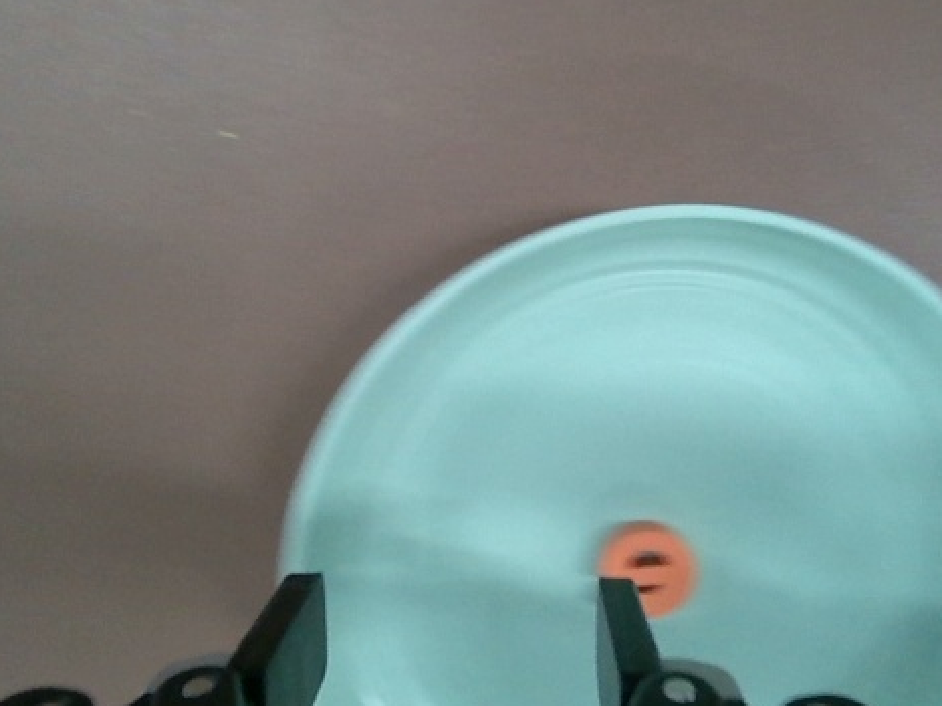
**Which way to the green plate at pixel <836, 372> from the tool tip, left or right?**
Should be right.

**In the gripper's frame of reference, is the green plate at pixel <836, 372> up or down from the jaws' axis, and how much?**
The gripper should go 44 millimeters up.

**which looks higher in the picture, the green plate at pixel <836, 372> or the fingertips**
In the picture, the green plate at pixel <836, 372> appears higher than the fingertips.

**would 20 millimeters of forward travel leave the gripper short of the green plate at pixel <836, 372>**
Yes.

